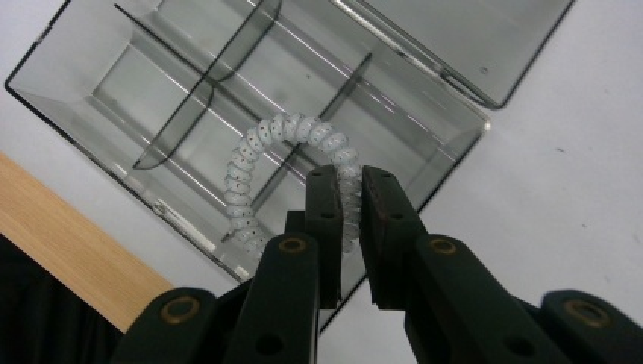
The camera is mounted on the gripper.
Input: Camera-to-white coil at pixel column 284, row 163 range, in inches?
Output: 7.3
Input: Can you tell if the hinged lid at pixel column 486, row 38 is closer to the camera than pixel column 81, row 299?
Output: yes
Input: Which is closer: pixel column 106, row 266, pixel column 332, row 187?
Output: pixel column 332, row 187
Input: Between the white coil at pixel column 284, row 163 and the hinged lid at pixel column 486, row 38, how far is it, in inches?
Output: 5.1
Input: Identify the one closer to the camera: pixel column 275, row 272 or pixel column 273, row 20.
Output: pixel column 275, row 272
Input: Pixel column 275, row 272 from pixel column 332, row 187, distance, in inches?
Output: 1.4
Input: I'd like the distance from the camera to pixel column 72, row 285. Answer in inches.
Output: 8.4
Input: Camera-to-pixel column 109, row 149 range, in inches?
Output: 7.5
